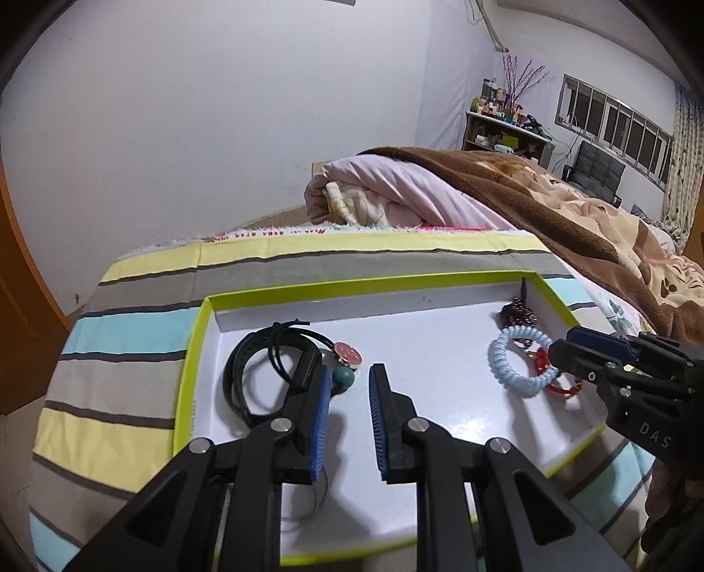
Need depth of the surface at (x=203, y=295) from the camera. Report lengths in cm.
approximately 20.6 centimeters
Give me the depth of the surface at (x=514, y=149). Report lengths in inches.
approximately 65.8 inches
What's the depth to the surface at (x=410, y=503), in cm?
approximately 10.7 centimeters
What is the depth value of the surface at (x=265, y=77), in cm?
approximately 75.2 centimeters
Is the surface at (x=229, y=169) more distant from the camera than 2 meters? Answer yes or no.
no
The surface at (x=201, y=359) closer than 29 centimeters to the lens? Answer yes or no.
yes
